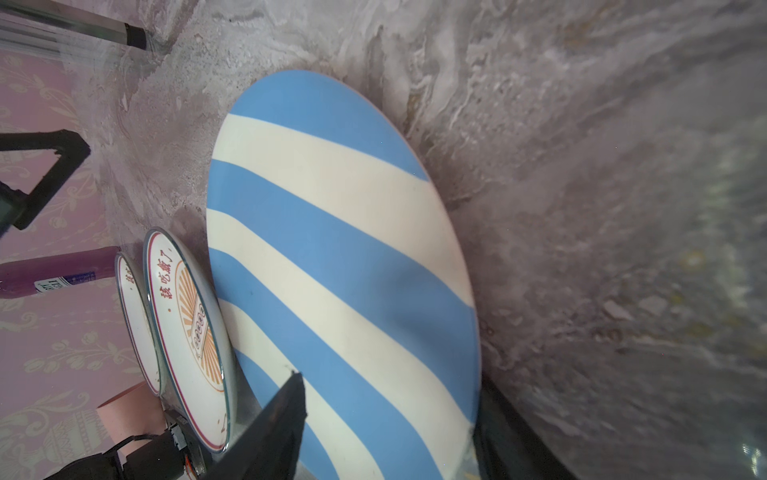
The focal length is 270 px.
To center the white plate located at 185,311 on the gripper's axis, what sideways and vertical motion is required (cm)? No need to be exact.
It's 22 cm left and 11 cm down.
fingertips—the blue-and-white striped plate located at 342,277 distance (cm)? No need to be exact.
It measures 5 cm.
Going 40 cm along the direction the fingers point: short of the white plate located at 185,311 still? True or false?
false
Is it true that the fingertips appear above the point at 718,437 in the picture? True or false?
True.
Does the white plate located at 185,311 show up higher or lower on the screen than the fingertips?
In the picture, the white plate located at 185,311 appears higher than the fingertips.
